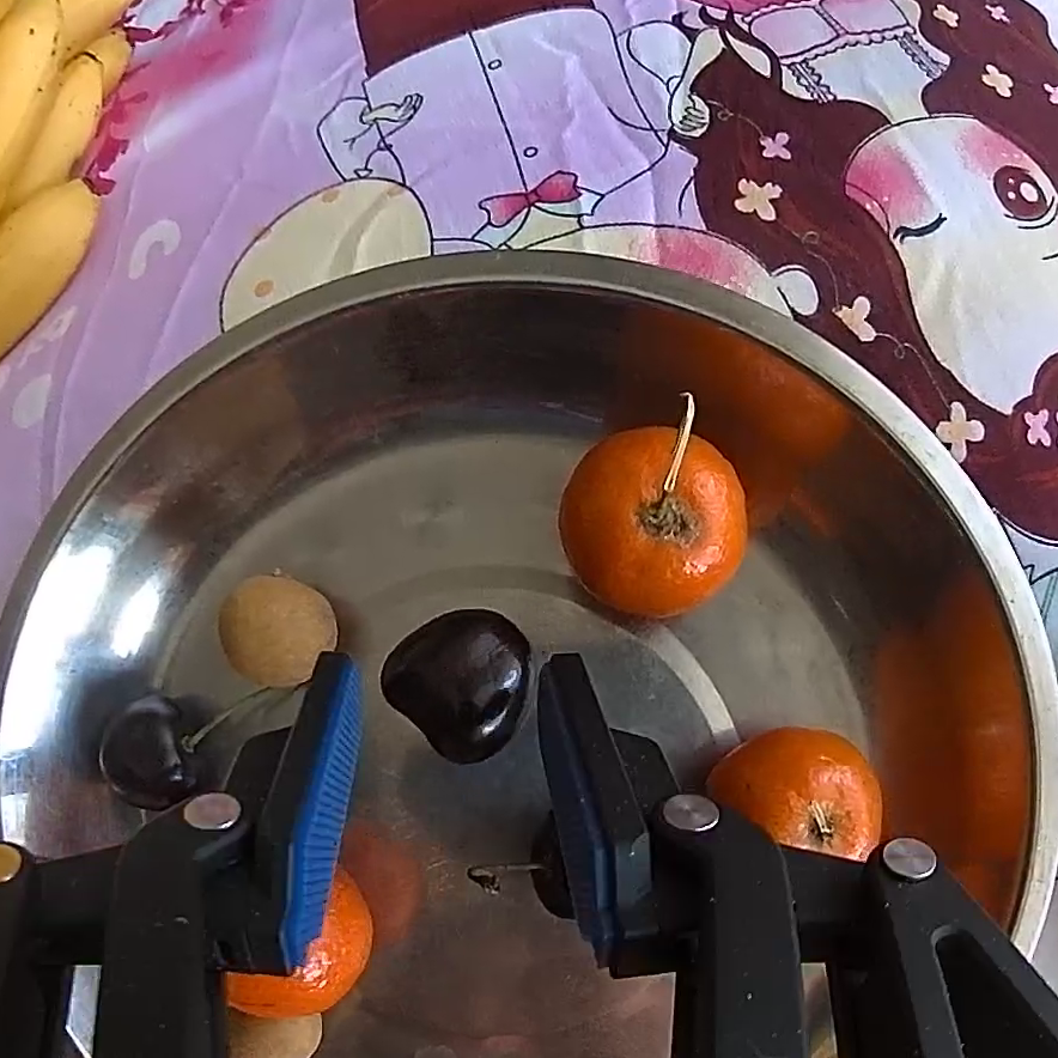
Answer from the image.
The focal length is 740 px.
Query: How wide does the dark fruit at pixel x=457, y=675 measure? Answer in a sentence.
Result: For the dark fruit at pixel x=457, y=675, the width is 2.4 cm.
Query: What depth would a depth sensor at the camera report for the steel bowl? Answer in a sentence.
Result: The scene depth at the steel bowl is 17.5 cm.
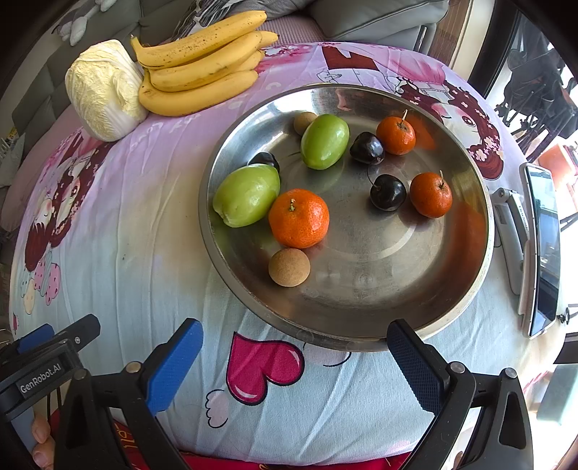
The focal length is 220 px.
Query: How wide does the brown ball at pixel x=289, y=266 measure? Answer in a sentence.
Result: For the brown ball at pixel x=289, y=266, the width is 2.7 cm.
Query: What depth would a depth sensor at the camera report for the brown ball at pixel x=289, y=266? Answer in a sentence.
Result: The scene depth at the brown ball at pixel x=289, y=266 is 14.2 cm.
